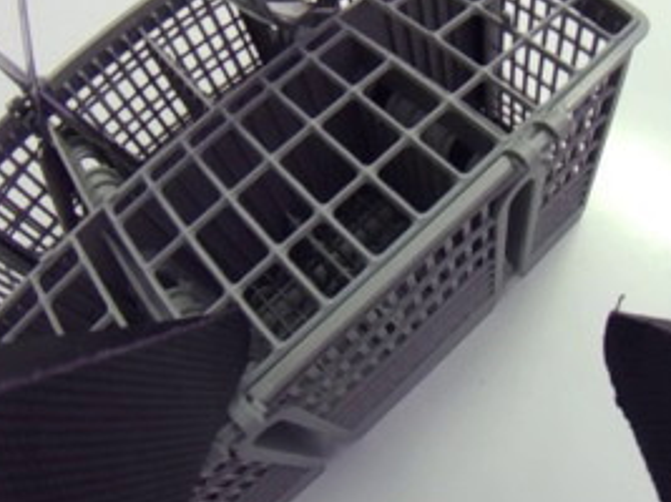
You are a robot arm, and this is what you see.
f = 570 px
how far the spot at pixel (300,121) from the spot at pixel (209,415)
[cm]
=> approximately 9.1 centimeters
How far back from the lens is the spot at pixel (157,392) (cm)?
=> approximately 8.0 centimeters
Could you estimate how far the spot at pixel (129,277) is from the camera (cm)?
=> approximately 15.4 centimeters
Kindly provide the distance between the spot at pixel (157,392) and the spot at pixel (154,498). [cm]
=> approximately 1.6 centimeters
From the spot at pixel (644,382), how far is the spot at pixel (297,415) (cm)?
=> approximately 9.5 centimeters
How far into the scene is the spot at pixel (297,415), counting from the camera (cm)?
=> approximately 15.2 centimeters
